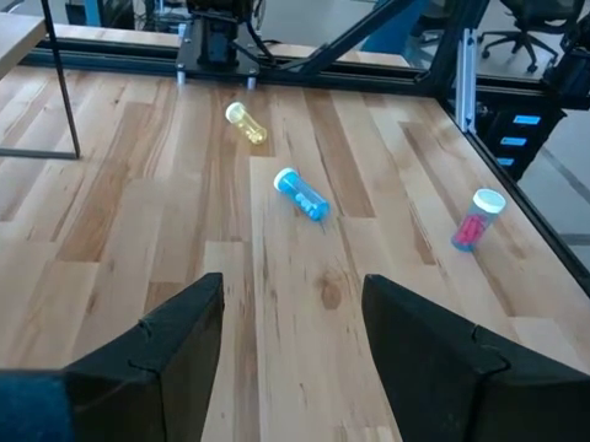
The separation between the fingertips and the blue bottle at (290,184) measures 12.5 in.
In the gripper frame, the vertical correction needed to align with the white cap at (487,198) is 1.8 in down.
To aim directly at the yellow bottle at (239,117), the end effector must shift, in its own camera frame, up.
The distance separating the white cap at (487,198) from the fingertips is 12.9 in.
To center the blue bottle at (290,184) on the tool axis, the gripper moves 0.6 in right and 1.9 in down.
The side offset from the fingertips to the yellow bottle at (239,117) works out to 1.8 in left.
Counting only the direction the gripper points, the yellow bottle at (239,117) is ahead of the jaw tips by 17.1 in.
